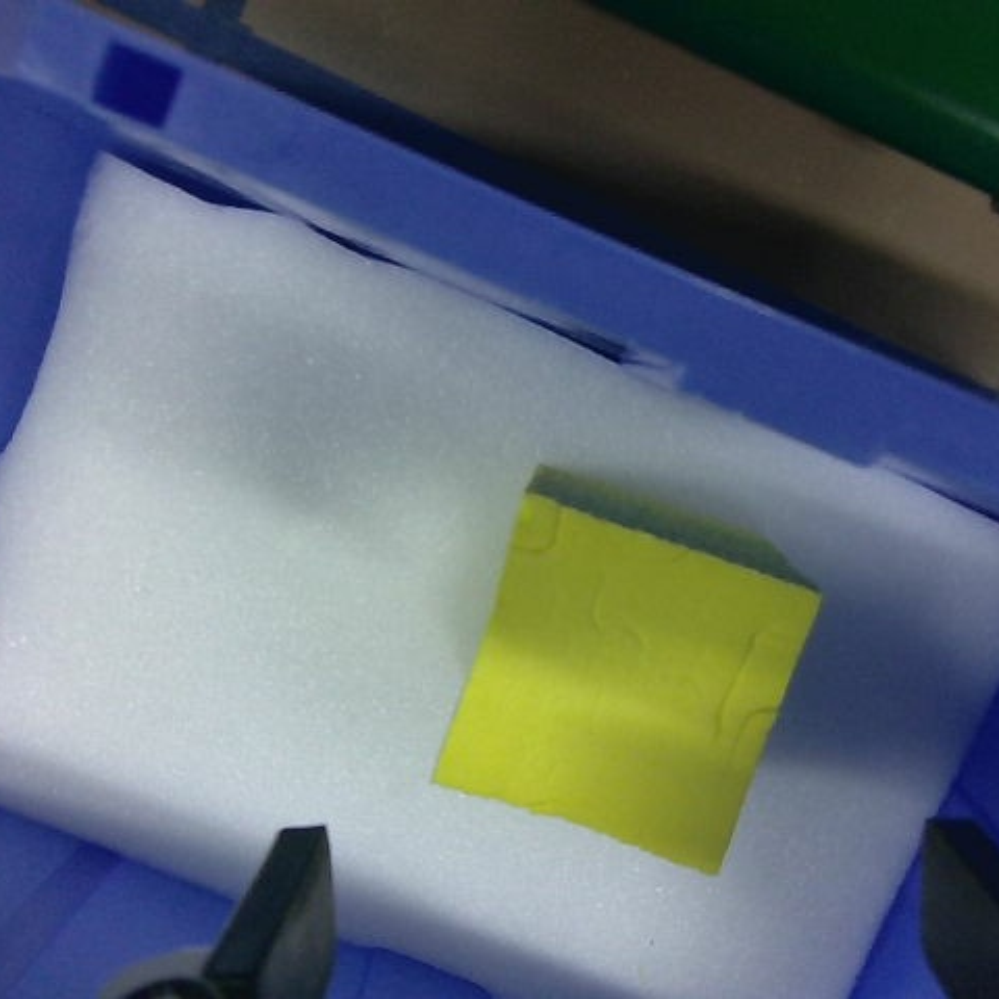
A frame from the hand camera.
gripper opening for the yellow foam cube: 5.9 centimeters
